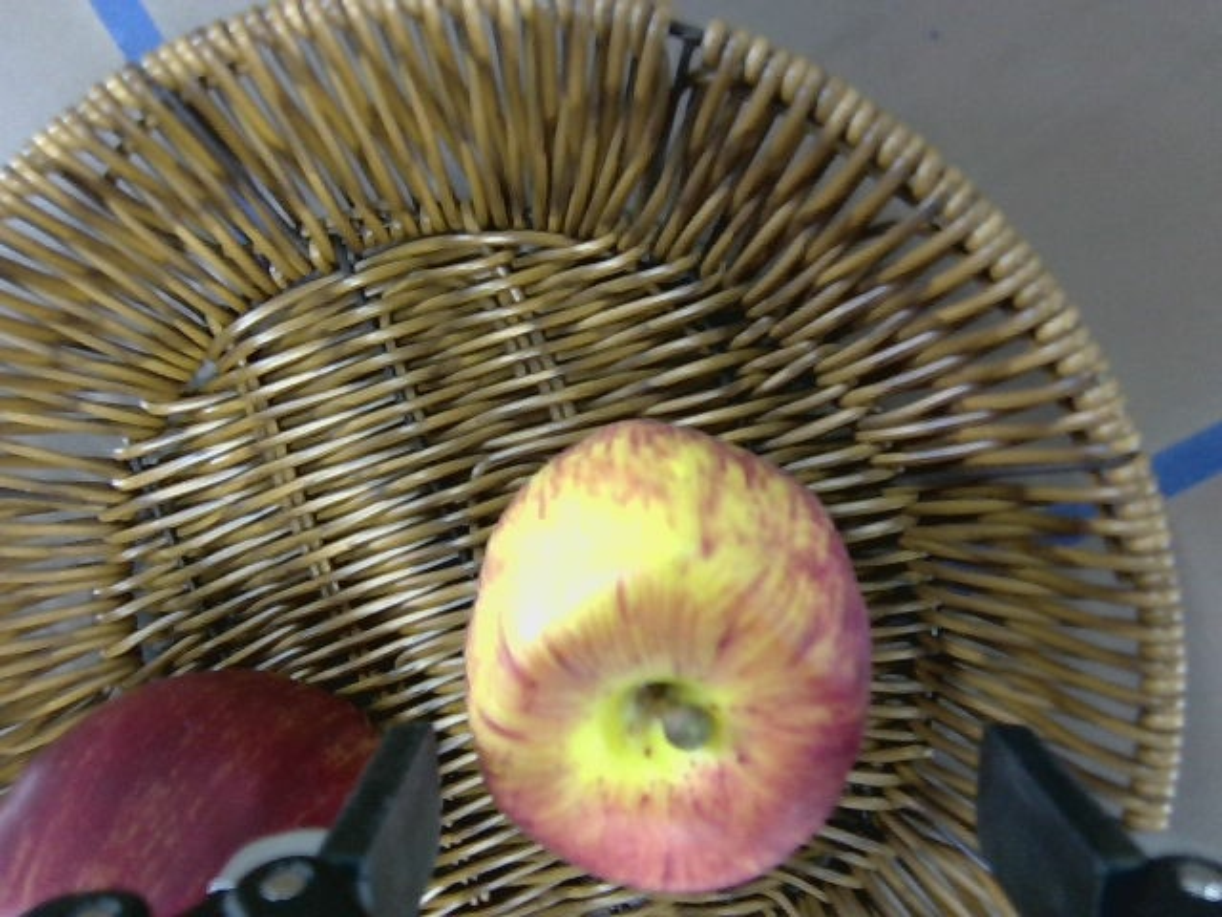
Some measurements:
Guess how far the wicker basket is from the lens. Measure in millimeters. Number only.
191
So how far away from us is the dark red apple at (174, 784) in this picture in millimeters? Number only.
158
Checking: how far is the yellow-streaked red apple at (669, 650) from my camera right now in millimeters? Number only.
141
Hey, how wide's the yellow-streaked red apple at (669, 650) in millimeters? Number only.
70
